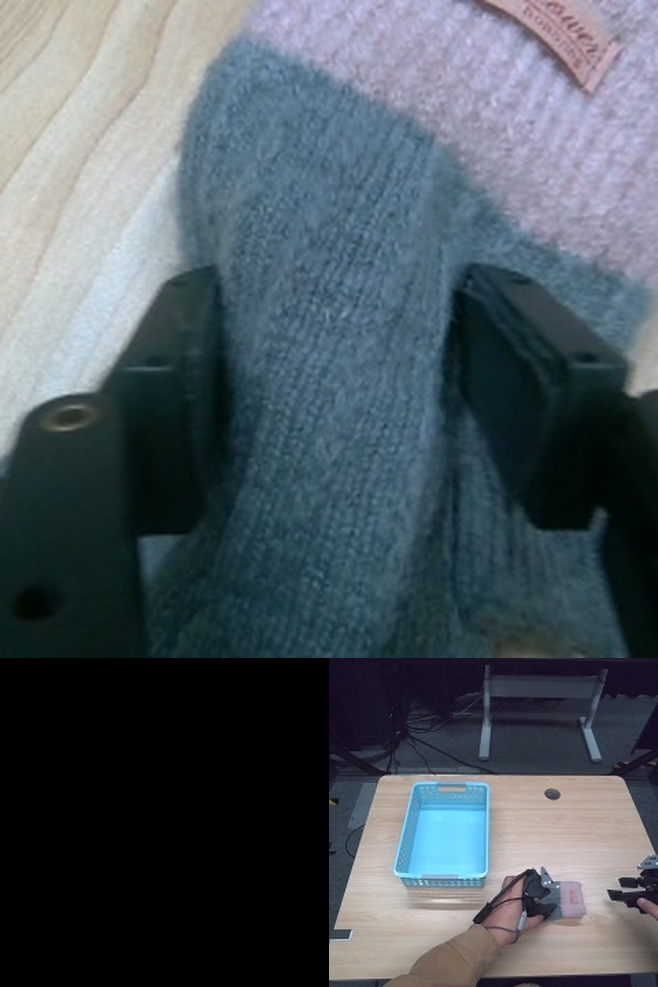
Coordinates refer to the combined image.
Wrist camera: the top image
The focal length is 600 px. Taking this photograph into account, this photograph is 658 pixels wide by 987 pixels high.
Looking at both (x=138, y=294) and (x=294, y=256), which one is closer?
(x=294, y=256)

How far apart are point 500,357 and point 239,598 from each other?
0.05 metres

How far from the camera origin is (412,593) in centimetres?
8.9

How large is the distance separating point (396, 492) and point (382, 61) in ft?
0.24

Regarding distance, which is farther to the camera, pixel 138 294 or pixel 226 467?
pixel 138 294

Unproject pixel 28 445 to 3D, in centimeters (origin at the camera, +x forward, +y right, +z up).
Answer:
(6.3, -3.3, -1.3)

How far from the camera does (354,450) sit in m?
0.09

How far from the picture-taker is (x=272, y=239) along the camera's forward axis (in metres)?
0.09

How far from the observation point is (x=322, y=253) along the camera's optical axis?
0.303ft

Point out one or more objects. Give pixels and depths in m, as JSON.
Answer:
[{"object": "small pink label", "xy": [555, 42], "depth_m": 0.112}, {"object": "knitted glove", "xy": [412, 275], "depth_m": 0.094}]

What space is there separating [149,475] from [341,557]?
0.097 feet

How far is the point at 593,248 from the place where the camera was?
0.361 ft

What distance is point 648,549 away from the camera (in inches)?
2.46

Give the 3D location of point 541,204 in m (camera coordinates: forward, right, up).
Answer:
(0.110, 0.039, 0.023)

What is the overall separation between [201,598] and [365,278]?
53 millimetres

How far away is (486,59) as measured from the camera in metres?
0.11

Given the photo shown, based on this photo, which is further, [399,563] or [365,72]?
[365,72]

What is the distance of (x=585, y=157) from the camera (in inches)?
4.38
